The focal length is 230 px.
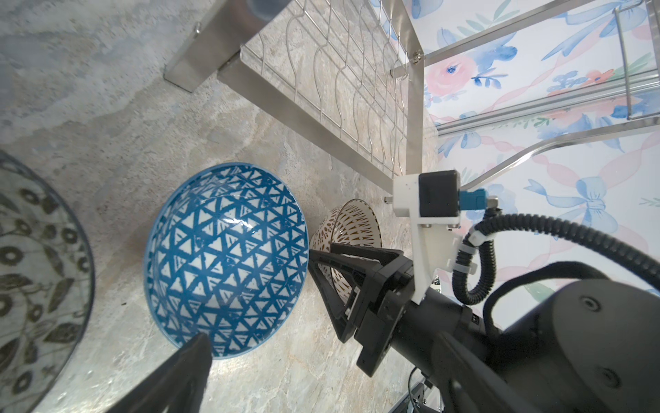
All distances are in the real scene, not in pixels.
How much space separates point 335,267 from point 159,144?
164 millimetres

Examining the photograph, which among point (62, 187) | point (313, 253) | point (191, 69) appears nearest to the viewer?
point (62, 187)

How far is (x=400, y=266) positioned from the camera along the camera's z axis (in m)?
0.198

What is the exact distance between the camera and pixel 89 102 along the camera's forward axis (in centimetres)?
13.9

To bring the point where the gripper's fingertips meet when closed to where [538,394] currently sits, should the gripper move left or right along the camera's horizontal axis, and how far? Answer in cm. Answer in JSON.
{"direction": "right", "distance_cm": 9.9}

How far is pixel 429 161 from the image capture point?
724mm

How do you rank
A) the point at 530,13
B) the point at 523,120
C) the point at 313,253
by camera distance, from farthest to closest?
the point at 523,120 > the point at 530,13 > the point at 313,253

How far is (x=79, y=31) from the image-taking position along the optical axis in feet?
0.449

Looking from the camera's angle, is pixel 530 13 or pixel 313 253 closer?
pixel 313 253

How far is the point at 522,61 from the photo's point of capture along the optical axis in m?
0.584

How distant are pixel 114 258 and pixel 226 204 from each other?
0.246 feet

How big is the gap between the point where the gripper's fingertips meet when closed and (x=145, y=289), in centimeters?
8.9

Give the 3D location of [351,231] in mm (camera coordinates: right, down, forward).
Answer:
(36, 25, 313)

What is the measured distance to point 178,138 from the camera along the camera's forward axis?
17.7 centimetres

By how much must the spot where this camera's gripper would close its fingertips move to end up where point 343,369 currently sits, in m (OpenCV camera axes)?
(0.028, 0.162, 0.239)

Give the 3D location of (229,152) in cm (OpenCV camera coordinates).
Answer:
(-8.6, -5.0, 20.9)

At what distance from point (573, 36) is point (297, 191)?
0.718m

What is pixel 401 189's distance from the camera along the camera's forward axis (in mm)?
176

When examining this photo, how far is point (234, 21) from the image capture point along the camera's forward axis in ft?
0.398

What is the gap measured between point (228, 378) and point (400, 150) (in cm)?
50.1

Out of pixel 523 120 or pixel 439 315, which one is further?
pixel 523 120

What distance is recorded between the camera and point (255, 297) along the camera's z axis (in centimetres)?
19.4

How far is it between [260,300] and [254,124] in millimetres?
156

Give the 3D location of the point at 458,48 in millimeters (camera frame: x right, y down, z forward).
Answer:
(244, -279, 421)

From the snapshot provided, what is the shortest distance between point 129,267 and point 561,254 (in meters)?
0.905

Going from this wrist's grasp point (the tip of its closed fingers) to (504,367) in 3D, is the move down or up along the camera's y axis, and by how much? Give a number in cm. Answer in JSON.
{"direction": "down", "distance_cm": 2.9}

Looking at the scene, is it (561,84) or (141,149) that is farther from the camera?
(561,84)
